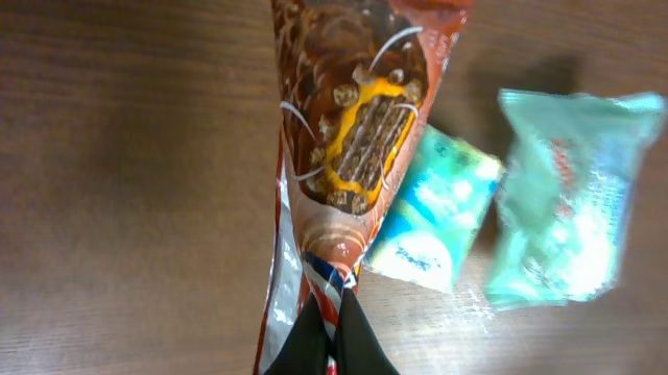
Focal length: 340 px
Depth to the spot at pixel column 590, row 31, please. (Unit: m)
0.204
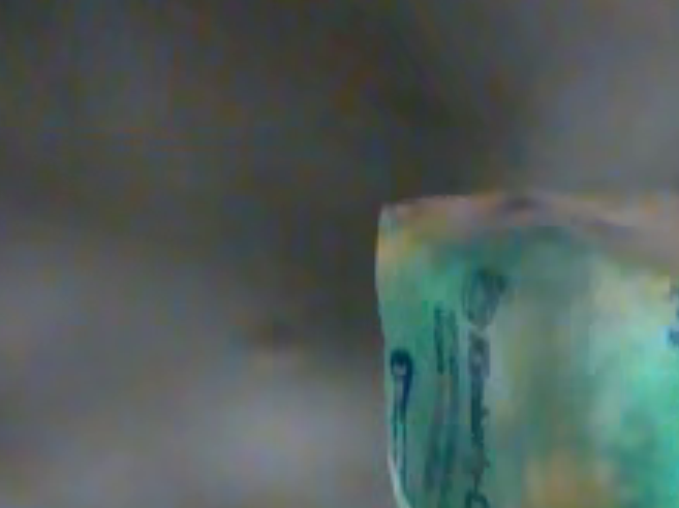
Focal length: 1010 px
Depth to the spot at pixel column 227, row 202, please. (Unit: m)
0.135
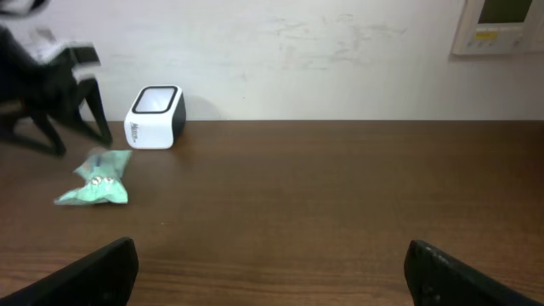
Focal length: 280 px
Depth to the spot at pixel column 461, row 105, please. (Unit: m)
0.615
